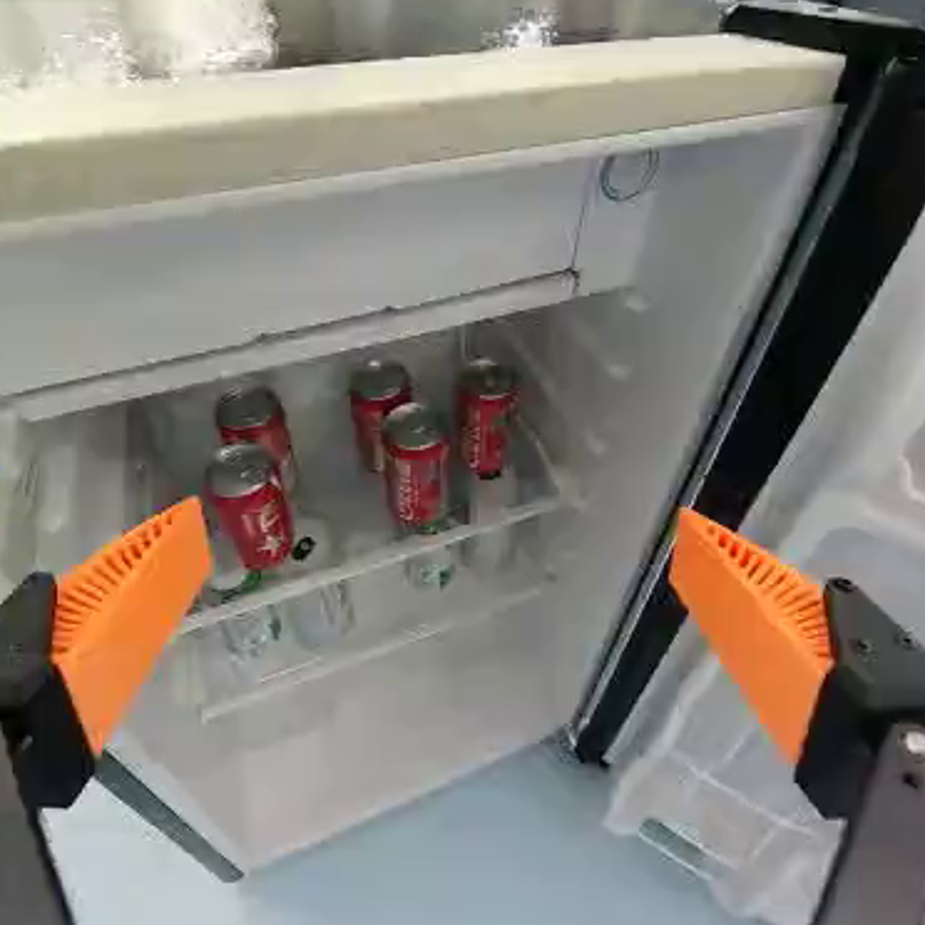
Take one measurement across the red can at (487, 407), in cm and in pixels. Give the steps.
Actual size ≈ 11.9 cm
Edge pixels: (487, 359), (487, 476)
Size in the image = 476 - 359 = 117 px
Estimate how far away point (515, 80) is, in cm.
21.1
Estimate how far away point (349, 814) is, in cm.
68.9
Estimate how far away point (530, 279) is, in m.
0.393
